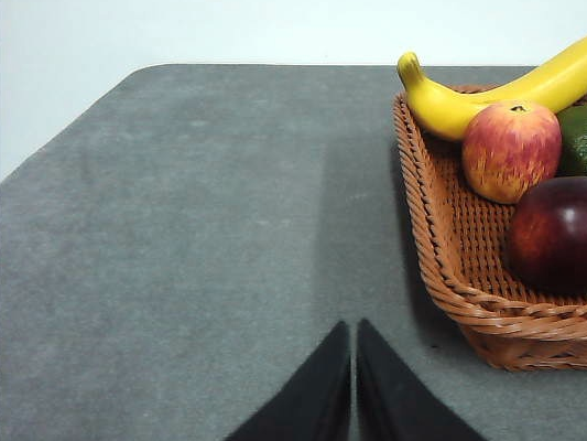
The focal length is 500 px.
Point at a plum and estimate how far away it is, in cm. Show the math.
Location: (567, 233)
Edges: (566, 176), (566, 293)
Apparent size = 293 − 176 = 117 px
Real size ≈ 6.6 cm
Depth = focal length × real size / apparent size = 500 × 6.6 / 117 = 28.2 cm
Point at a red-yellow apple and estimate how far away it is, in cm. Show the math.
Location: (511, 152)
Edges: (511, 100), (511, 203)
Apparent size = 203 − 100 = 103 px
Real size ≈ 7.4 cm
Depth = focal length × real size / apparent size = 500 × 7.4 / 103 = 35.9 cm
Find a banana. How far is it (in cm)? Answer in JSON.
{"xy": [445, 111], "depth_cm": 38.9}
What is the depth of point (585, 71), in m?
0.394
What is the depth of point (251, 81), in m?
0.647
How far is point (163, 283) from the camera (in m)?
0.313
